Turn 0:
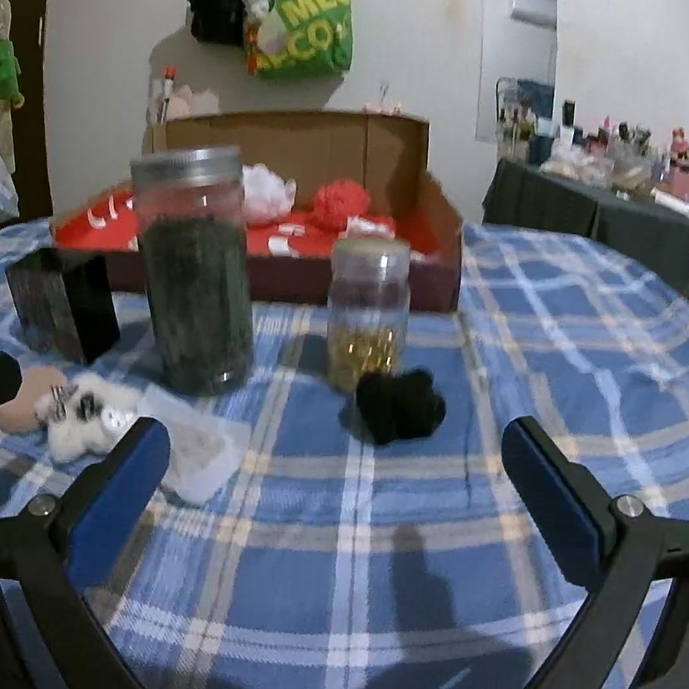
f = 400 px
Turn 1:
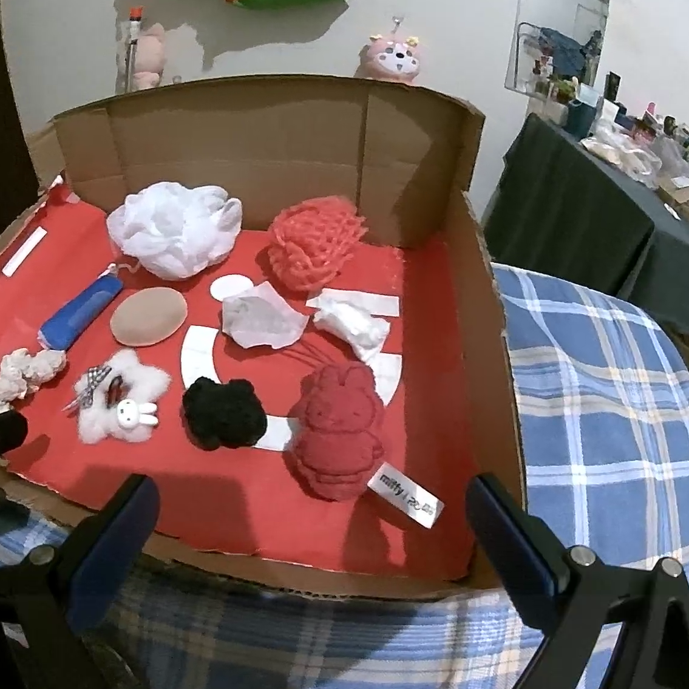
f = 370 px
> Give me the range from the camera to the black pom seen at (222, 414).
about 0.171 metres
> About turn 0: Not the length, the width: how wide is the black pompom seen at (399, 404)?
about 0.041 metres
